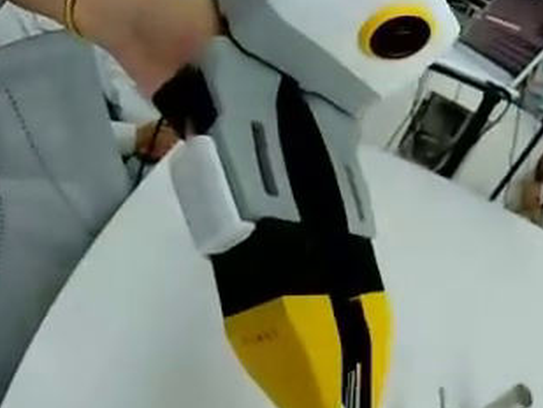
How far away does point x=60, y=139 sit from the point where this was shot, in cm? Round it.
Roughly 28 cm from the viewpoint.
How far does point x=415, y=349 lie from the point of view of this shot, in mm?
That's 272 mm.
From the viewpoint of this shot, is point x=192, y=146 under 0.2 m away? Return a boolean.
true
